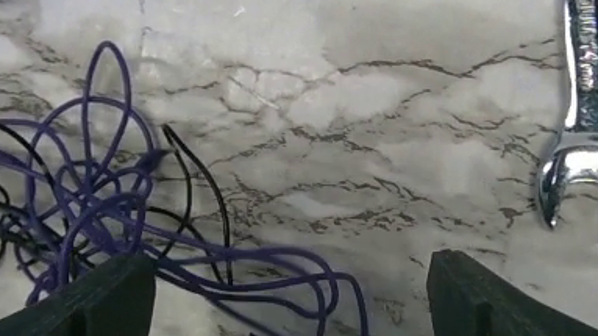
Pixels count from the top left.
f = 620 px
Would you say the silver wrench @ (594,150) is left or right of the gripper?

Pretty sure it's right.

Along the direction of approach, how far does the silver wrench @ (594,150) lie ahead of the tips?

Something like 1.2 inches.

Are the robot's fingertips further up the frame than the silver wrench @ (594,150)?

No.

